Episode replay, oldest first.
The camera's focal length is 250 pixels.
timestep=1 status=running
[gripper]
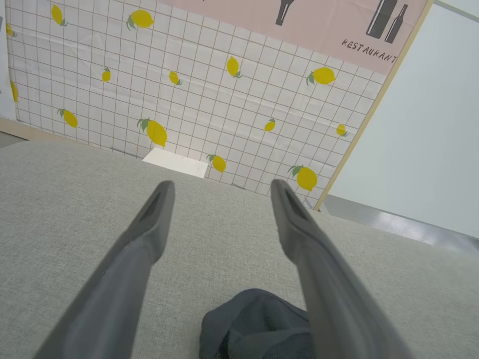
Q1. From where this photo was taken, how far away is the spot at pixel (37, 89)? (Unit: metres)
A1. 0.773 m

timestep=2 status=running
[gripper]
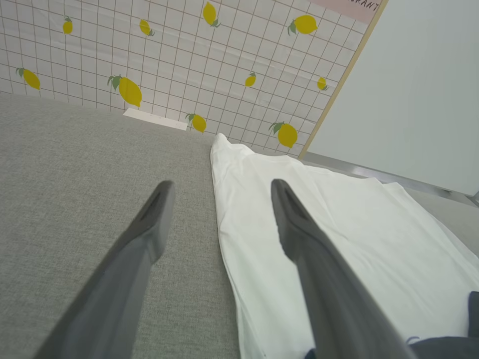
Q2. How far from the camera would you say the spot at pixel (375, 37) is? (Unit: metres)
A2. 0.876 m

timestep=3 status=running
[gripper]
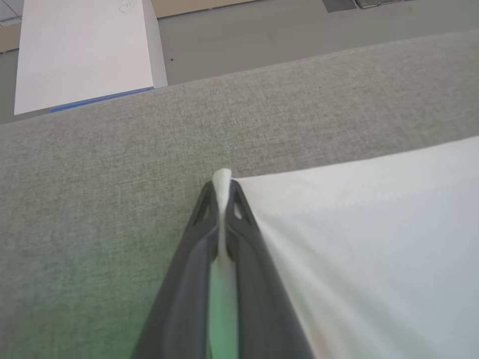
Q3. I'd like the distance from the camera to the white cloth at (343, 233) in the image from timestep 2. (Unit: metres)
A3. 0.283 m

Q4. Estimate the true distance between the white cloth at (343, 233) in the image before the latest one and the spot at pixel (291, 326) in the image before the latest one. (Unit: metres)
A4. 0.135 m

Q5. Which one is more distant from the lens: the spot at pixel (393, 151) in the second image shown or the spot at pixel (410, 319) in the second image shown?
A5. the spot at pixel (393, 151) in the second image shown

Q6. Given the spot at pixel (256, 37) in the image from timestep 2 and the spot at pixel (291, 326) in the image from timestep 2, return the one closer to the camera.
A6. the spot at pixel (291, 326) in the image from timestep 2

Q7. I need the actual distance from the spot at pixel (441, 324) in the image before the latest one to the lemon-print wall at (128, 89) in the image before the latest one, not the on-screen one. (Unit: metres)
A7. 0.868 m

